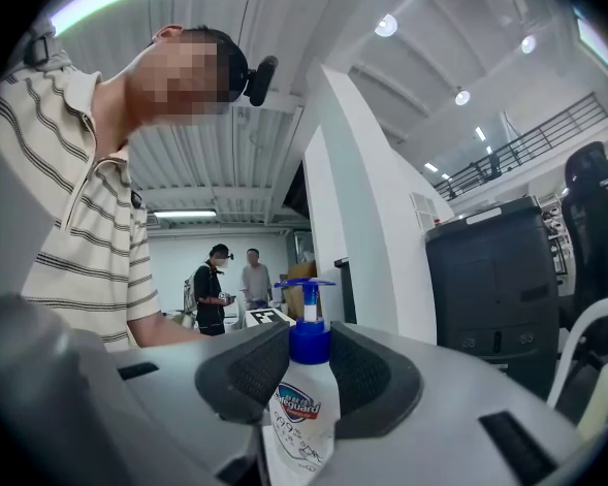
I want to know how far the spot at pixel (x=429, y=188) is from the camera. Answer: Around 8.6ft.
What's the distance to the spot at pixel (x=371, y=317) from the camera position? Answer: Around 1.6ft.
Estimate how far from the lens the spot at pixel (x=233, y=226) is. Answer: Around 12.3ft.
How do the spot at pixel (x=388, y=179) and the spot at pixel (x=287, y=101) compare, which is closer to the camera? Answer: The spot at pixel (x=388, y=179).
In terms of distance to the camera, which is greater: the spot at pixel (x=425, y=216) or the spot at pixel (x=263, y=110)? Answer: The spot at pixel (x=425, y=216).
